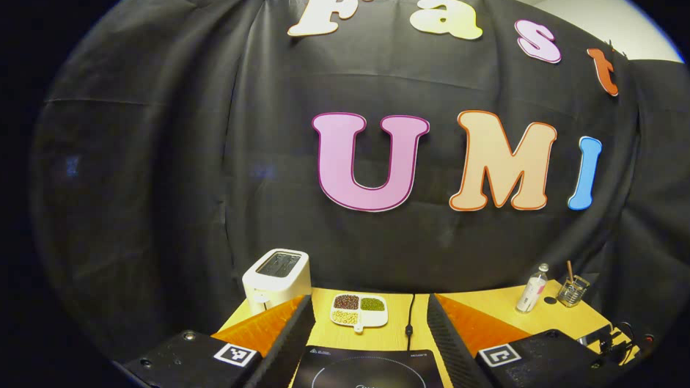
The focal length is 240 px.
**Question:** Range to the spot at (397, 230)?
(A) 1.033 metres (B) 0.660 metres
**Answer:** (B) 0.660 metres

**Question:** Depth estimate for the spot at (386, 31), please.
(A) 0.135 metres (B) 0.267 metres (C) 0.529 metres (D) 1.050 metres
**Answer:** (C) 0.529 metres

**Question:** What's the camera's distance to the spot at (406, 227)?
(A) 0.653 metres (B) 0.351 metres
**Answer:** (A) 0.653 metres

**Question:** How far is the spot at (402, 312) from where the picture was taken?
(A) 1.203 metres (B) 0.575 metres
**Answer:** (B) 0.575 metres

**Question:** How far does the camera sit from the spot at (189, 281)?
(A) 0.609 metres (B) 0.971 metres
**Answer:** (A) 0.609 metres

